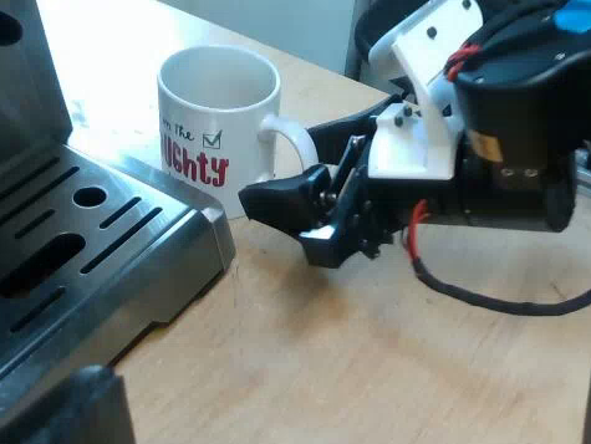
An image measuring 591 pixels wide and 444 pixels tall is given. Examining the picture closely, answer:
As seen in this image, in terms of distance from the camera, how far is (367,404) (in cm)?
43.1

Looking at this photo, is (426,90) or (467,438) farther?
(467,438)

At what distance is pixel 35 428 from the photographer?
0.096 metres

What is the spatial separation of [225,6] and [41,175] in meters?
1.143

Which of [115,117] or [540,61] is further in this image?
[115,117]

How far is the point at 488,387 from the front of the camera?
44.8cm

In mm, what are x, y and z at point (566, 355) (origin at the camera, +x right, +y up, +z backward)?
(173, -85, -472)

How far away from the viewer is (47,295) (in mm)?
398

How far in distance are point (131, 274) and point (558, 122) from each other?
23.3 cm

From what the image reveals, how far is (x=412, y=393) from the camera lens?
1.442ft

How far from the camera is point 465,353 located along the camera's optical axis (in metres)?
0.466

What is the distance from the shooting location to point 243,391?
1.415 ft

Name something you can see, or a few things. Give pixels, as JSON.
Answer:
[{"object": "white mug", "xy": [217, 105]}]

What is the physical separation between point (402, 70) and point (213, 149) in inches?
5.97

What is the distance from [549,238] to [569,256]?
0.022m

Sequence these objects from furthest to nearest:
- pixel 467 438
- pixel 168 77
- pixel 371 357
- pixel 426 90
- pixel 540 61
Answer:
pixel 168 77, pixel 371 357, pixel 467 438, pixel 426 90, pixel 540 61

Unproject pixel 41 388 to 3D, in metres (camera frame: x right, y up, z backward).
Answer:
(-0.121, -0.080, -0.368)

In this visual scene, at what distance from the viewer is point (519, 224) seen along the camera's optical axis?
1.250 ft
